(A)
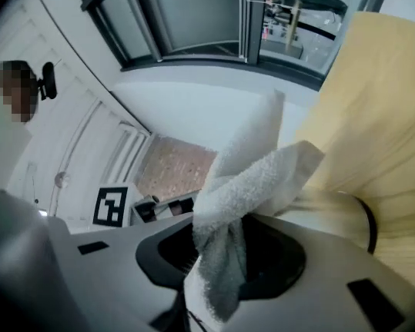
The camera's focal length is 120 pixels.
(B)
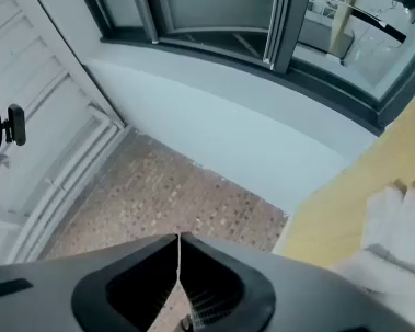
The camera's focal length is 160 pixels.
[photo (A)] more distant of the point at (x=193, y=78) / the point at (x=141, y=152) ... point at (x=141, y=152)
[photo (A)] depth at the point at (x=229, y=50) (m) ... 0.67
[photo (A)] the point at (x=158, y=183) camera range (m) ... 1.76
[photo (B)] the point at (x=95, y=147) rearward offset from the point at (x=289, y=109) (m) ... 0.92
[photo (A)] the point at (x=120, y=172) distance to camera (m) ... 1.64
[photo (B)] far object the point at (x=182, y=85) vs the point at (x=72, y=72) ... point at (x=72, y=72)
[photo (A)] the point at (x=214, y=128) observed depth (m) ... 1.17
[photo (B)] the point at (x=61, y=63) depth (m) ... 1.07
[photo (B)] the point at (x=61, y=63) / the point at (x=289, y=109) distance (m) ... 1.98
